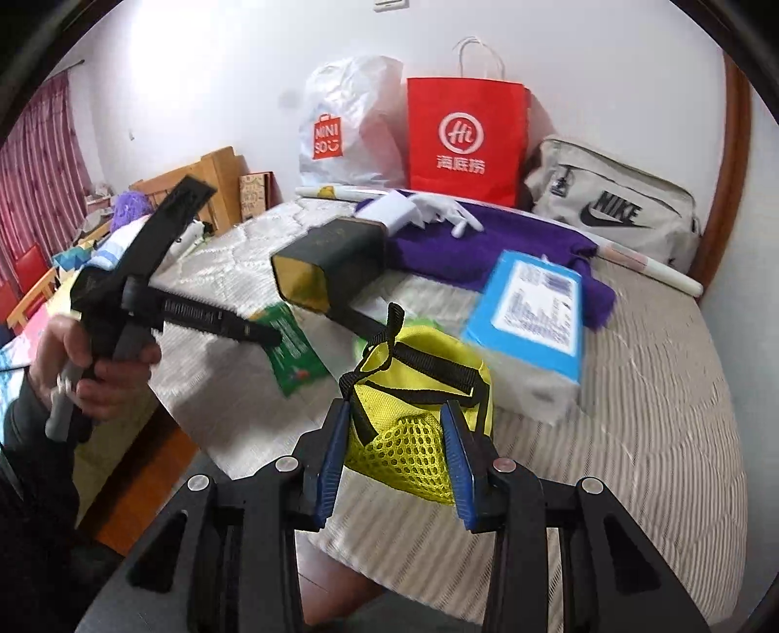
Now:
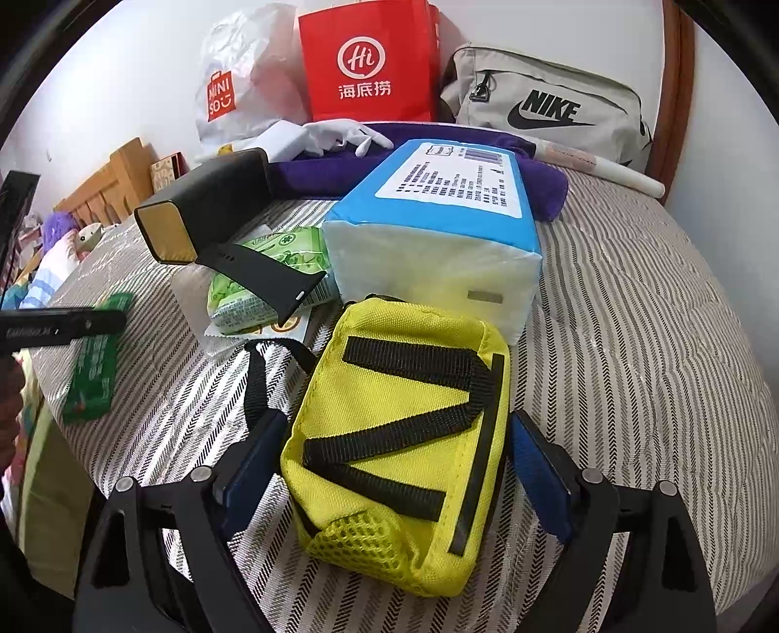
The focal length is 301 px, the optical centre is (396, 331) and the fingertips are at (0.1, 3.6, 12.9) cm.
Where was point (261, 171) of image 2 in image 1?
[382, 244]
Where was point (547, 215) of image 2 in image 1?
[595, 324]
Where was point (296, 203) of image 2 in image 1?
[406, 277]
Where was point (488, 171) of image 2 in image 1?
[560, 306]
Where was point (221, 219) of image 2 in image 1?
[352, 285]
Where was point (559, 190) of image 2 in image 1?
[608, 306]
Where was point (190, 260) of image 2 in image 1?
[319, 310]
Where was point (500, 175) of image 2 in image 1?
[568, 310]
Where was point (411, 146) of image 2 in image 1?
[508, 263]
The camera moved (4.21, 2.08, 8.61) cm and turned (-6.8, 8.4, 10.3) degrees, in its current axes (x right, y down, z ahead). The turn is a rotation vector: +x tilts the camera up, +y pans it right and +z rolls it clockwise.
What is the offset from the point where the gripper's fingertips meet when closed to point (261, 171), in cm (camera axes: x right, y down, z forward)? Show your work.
Same point in image 1: (382, 244)
Lens distortion: too large to triangulate
Depth by eye: about 23.8 cm
Right of the camera: about -12.9 cm
Down from the camera: about -15.4 cm
Offset = (right, down, depth) - fingertips = (-12.9, -15.4, 23.8) - (0.1, 3.6, 12.9) = (-13.0, -19.0, 10.9) cm
If I closed now, would that point be between the fingertips? no
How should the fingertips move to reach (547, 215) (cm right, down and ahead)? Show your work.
Same point in image 1: (595, 324)
Lens distortion: too large to triangulate
Depth by eye: about 21.9 cm
Right of the camera: about 12.8 cm
Down from the camera: about -9.8 cm
Offset = (right, down, depth) - fingertips = (12.8, -9.8, 21.9) - (0.1, 3.6, 12.9) = (12.7, -13.4, 9.0) cm
If I closed now, would that point be between the fingertips? no
